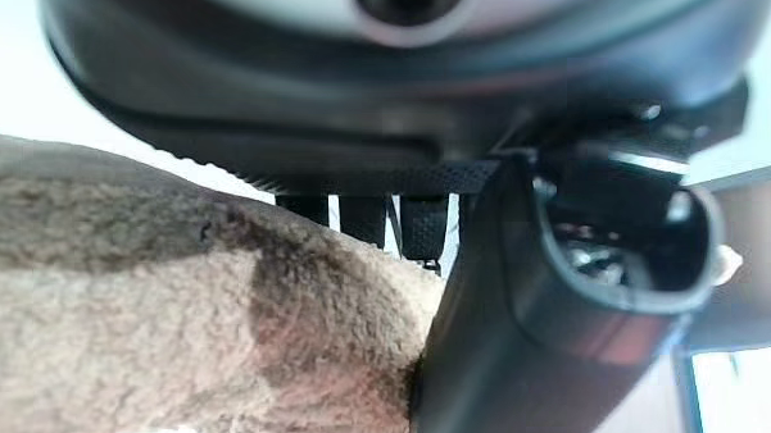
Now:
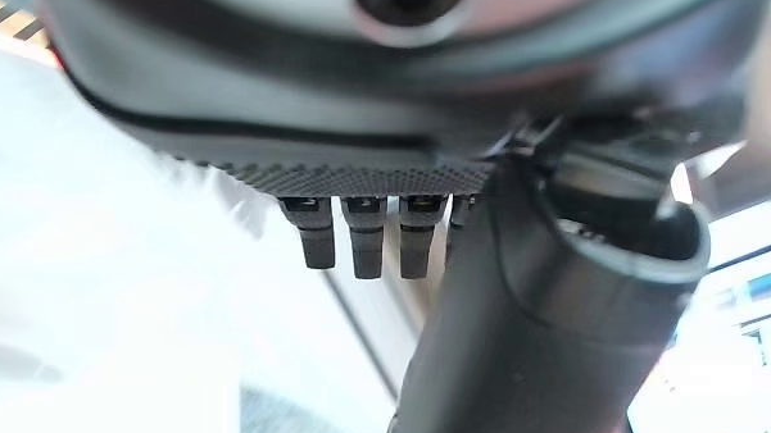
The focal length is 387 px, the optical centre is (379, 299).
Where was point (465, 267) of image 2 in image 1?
on the gripper
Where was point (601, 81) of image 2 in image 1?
on the gripper
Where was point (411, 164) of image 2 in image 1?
on the gripper
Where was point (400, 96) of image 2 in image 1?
on the gripper
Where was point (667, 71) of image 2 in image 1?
on the gripper
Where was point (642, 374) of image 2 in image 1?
on the gripper
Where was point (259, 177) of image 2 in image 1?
on the gripper
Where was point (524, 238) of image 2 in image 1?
on the gripper
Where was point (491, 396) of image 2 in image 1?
on the gripper
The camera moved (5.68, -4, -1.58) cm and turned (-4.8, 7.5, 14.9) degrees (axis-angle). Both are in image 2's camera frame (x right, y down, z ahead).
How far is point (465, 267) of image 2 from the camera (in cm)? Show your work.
Match in image 1: it moves with the camera, so can't triangulate
Depth ≈ 6.5 cm
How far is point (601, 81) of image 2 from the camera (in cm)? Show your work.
Match in image 1: it moves with the camera, so can't triangulate
Depth ≈ 4.6 cm
